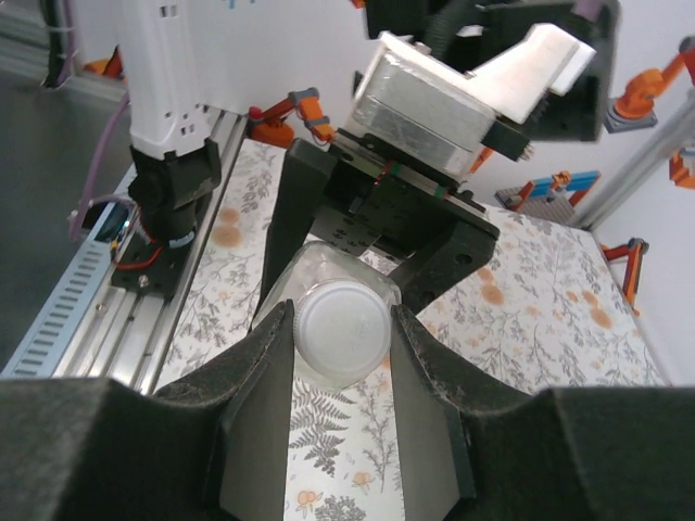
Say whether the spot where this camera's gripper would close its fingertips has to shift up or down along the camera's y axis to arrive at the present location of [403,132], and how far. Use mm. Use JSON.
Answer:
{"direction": "up", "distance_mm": 60}

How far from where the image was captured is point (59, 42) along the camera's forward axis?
650 mm

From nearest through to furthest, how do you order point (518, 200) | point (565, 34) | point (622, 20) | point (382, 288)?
point (565, 34) < point (382, 288) < point (622, 20) < point (518, 200)

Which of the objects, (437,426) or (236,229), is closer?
(437,426)

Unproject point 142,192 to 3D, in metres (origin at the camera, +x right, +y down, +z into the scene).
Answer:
(-0.218, -0.070, 0.447)

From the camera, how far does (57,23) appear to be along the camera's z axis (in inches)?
24.90

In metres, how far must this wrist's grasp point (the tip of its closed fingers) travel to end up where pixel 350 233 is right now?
0.104

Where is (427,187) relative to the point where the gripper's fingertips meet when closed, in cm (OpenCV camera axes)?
(3.6, -5.1, 4.2)

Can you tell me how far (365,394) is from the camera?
0.489 m

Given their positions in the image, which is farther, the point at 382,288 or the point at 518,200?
the point at 518,200

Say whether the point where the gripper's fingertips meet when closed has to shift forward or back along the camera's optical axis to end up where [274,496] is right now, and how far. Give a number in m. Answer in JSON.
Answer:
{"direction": "back", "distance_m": 0.050}

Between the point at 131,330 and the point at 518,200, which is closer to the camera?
the point at 131,330

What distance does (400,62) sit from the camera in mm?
134

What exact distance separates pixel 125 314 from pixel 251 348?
43.0 centimetres

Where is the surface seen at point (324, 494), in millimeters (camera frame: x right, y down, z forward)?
(-24, 227, 408)

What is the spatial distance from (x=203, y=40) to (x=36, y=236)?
0.393m

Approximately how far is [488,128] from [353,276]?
0.076 metres

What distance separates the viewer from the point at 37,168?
1.836 ft

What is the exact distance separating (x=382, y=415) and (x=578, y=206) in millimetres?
691

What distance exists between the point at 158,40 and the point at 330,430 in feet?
1.335

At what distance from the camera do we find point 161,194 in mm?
439

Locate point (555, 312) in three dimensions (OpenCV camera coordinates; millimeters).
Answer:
(329, 85, 679)

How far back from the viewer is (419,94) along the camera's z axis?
13.4 centimetres

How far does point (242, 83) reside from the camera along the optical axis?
0.729 meters

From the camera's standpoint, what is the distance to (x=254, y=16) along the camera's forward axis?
64.7 cm

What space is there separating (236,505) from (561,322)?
0.693 metres

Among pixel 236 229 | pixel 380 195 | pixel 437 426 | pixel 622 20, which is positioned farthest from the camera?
pixel 622 20
